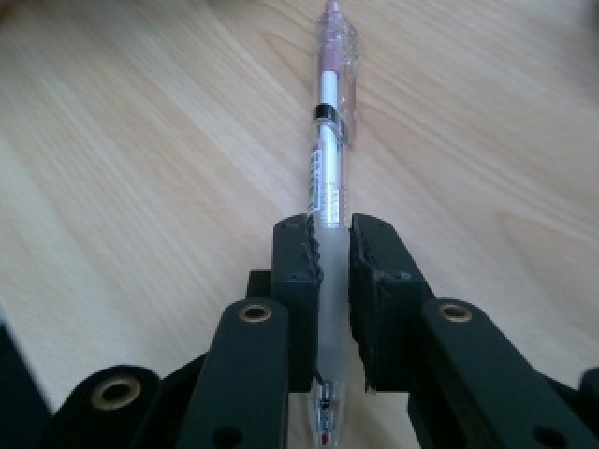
### Depth to the pen near 330,176, please. Tell me briefly.
Around 11.4 cm.

### Depth to the surface at 564,307, please. Tell me briefly.
Around 10.8 cm.

### Depth to the surface at 465,178, please. Tell me briefly.
Around 12.6 cm.

### Depth to the surface at 45,124, please. Tell me briefly.
Around 14.5 cm.

### Depth to the surface at 380,208, please. Tell me briefly.
Around 12.3 cm.

### Depth to the surface at 150,283, please. Tell me briefly.
Around 11.7 cm.

